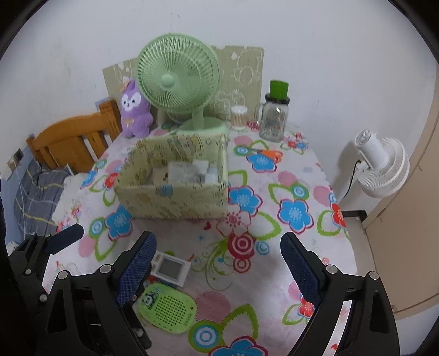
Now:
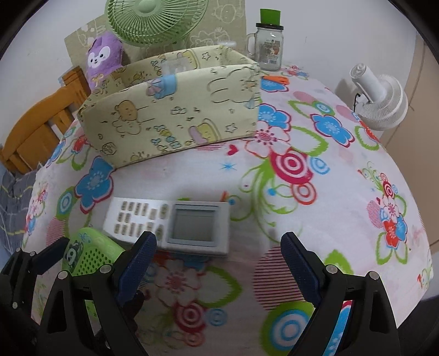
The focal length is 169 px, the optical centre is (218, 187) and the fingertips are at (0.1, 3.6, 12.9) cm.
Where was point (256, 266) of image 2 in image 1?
[197, 297]
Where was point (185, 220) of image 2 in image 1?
[167, 265]
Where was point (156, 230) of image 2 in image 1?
[152, 265]
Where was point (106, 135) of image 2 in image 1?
[131, 203]
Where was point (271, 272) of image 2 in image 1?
[204, 302]
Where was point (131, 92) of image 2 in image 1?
[146, 190]
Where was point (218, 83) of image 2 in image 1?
[197, 194]
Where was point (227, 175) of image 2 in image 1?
[198, 243]
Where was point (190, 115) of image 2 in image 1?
[181, 206]
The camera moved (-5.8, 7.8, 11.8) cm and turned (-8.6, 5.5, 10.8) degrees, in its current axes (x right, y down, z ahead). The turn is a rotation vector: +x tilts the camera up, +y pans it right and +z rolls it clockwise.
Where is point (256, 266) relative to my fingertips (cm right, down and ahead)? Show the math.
Same point in image 1: (197, 297)
Lens distortion: noticeable, but triangulation still works here
Without the rotation = (197, 297) rotated by (8.6, -5.5, -10.8) degrees = (200, 268)
Shift in x = 200 - 256 = -56 px
Pixels from centre = 200 - 218 = -18 px
Depth = (focal length * move right - pixels from centre * move ahead) / shift = (169 * (-5.8) - (-18) * 11.8) / (-56) = (-980.2 - (-212.4)) / (-56) = -767.8 / (-56) = 13.7 cm
Right of the camera ≈ 3.4 cm
Down from the camera ≈ 7.1 cm
From the fingertips = (right, down, depth) - fingertips = (3.4, 7.1, 13.7) - (0.1, 3.6, 12.9) = (3.3, 3.5, 0.8) cm
Would the fingertips close on that exact spot? no
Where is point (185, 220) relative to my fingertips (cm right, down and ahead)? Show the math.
Same point in image 1: (167, 265)
Lens distortion: too large to triangulate
Depth by eye ≈ 13.7 cm
Right of the camera = (x - centre x) * depth / focal length = (185 - 218) * 13.7 / 169 = -2.7 cm
Down from the camera = (y - centre y) * depth / focal length = (220 - 187) * 13.7 / 169 = 2.7 cm
From the fingertips = (right, down, depth) - fingertips = (-2.7, 2.7, 13.7) - (0.1, 3.6, 12.9) = (-2.8, -0.9, 0.8) cm
Would the fingertips close on that exact spot? maybe
